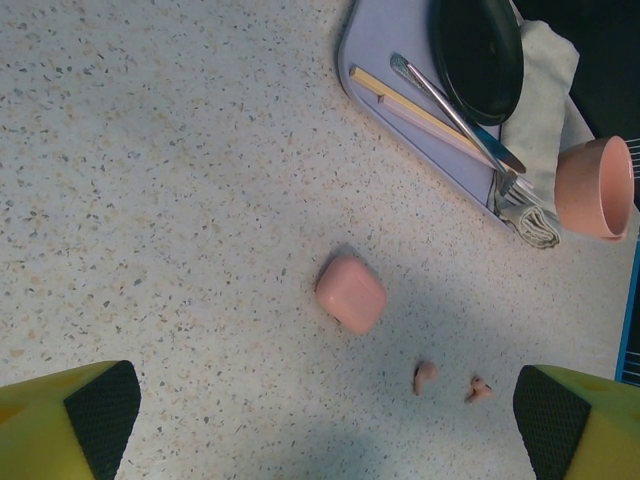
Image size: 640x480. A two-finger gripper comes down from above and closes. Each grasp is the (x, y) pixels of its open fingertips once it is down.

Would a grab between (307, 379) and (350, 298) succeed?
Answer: No

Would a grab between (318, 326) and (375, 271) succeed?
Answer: Yes

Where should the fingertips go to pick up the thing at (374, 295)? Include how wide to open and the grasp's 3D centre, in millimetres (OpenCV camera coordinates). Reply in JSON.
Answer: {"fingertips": [[322, 330], [367, 260]], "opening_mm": 67, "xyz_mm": [20, 42, 300]}

